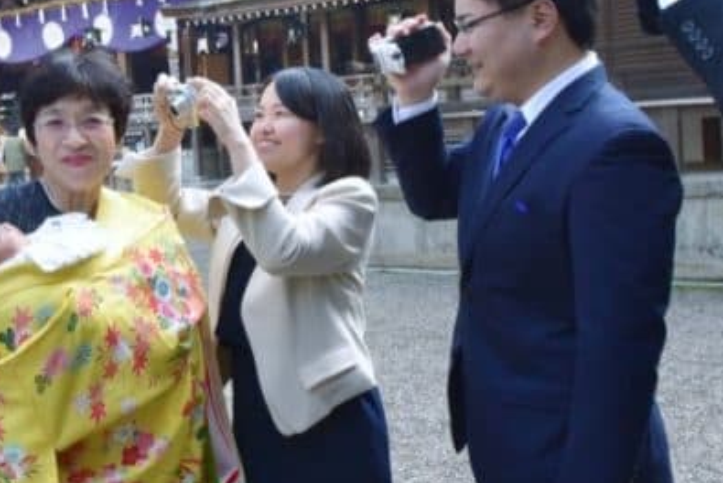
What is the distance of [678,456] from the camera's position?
177 inches

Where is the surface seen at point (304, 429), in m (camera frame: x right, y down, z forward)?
(-0.11, 0.36, 2.10)

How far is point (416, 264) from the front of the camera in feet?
32.2

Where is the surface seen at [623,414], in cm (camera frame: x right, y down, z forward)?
(38, 25, 163)

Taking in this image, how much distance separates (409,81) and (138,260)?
26.5 inches

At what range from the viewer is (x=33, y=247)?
5.56 feet

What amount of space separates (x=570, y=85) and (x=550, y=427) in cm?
56

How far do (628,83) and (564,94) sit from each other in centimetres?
799

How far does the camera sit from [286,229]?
1.99m

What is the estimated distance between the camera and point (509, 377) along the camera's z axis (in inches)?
71.2

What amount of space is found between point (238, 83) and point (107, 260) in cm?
1802

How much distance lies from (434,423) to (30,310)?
3597 millimetres

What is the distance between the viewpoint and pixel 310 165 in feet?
7.36

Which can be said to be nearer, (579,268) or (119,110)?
(579,268)

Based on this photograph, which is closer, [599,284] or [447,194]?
[599,284]

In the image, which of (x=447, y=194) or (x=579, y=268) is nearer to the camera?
(x=579, y=268)

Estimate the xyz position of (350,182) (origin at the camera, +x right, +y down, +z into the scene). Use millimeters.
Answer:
(-23, -119, 2165)

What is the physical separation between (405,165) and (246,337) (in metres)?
0.48

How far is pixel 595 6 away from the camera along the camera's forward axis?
5.99 ft

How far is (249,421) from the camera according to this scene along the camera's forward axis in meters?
2.18

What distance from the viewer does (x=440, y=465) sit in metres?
4.46
